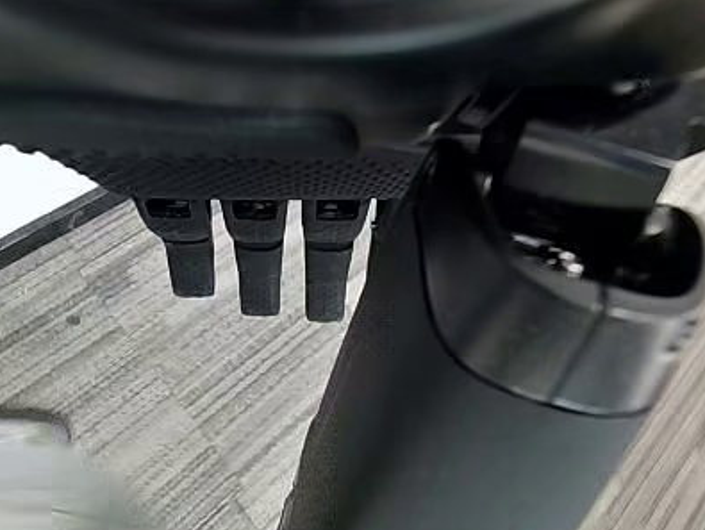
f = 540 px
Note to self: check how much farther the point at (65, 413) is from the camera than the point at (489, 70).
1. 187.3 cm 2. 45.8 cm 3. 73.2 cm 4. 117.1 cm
2

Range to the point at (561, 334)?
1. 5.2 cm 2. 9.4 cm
1

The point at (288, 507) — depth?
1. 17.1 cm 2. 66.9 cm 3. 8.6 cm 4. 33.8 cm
3

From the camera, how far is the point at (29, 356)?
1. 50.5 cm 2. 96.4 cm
1

